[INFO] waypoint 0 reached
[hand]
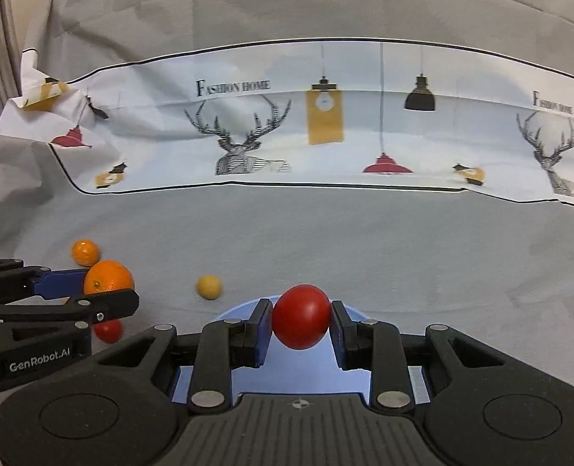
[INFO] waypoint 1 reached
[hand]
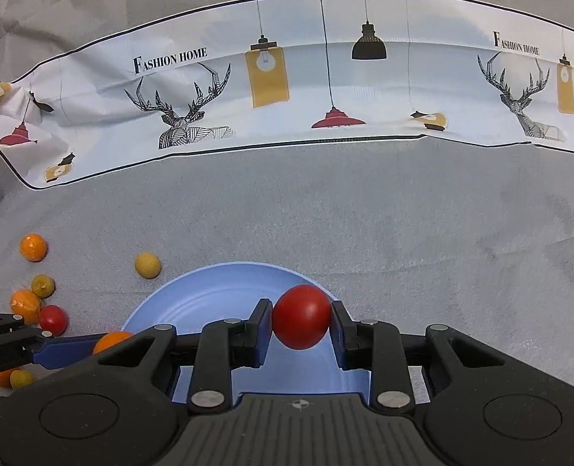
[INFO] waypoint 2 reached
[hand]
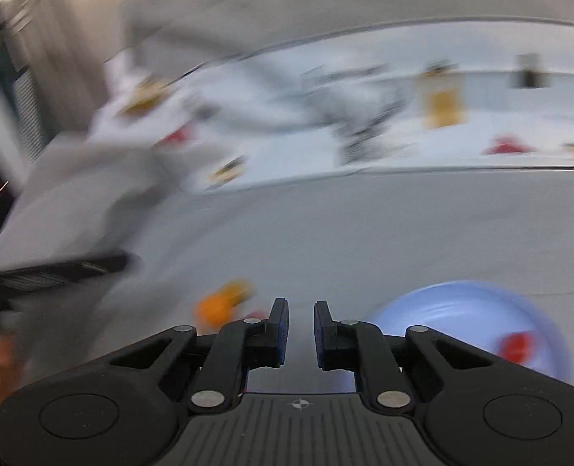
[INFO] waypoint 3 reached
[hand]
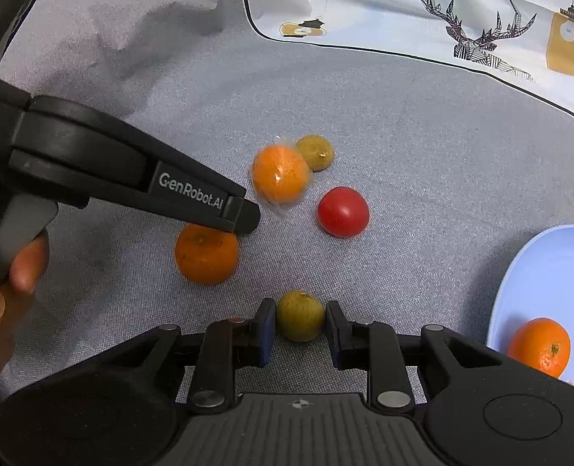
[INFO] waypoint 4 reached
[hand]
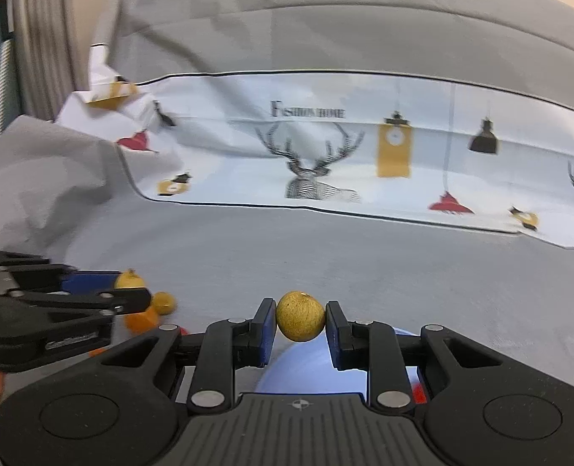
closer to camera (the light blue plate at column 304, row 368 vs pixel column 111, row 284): pixel column 111, row 284
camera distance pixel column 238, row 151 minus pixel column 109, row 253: 16.6 centimetres
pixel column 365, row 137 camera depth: 53.0 centimetres
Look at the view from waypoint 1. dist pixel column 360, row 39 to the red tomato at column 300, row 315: 46.8 centimetres
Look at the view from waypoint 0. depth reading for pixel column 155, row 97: 50.9 centimetres
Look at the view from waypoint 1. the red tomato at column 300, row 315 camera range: 13.2 centimetres
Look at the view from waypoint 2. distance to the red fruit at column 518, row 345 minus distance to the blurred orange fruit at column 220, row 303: -13.2 centimetres
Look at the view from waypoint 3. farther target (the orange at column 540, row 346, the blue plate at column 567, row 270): the blue plate
